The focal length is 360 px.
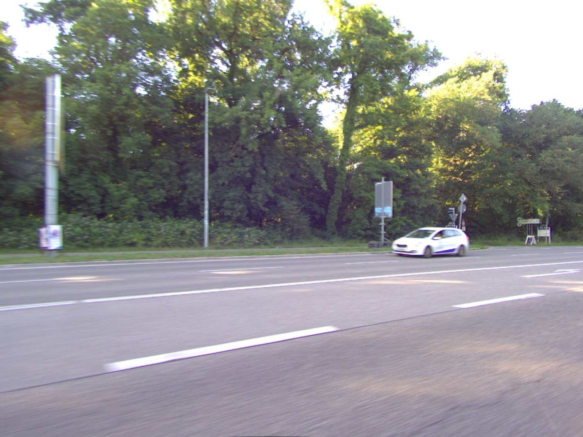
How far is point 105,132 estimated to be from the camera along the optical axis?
2125cm

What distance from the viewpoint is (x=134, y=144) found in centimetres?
1901

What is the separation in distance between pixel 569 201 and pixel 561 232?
6313 millimetres

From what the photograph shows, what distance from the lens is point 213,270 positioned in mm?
10667

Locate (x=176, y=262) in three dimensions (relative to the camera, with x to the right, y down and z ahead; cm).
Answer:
(-424, 154, 1301)

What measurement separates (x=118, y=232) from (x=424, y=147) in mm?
23652

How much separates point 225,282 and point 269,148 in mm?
15112

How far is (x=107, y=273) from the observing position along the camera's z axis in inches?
395

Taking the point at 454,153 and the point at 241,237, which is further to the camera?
the point at 454,153

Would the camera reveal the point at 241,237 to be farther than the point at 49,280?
Yes

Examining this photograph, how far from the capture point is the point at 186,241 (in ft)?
64.6

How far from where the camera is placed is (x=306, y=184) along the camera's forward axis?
33.6 meters

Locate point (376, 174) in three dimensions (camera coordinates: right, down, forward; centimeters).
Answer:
(624, -308, 2684)

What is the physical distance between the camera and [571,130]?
40.1 metres

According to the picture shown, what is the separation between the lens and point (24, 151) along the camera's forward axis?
16731mm

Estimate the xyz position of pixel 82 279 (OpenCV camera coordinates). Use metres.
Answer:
(-5.31, 1.50, 8.82)

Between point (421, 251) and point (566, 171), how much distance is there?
29213mm

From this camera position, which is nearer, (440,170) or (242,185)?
(242,185)

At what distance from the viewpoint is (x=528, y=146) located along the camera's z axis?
40559 millimetres

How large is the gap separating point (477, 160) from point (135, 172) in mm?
32879

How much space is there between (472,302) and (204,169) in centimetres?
1842

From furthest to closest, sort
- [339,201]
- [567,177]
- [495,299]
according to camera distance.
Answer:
1. [567,177]
2. [339,201]
3. [495,299]

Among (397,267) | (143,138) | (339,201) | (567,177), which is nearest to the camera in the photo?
(397,267)
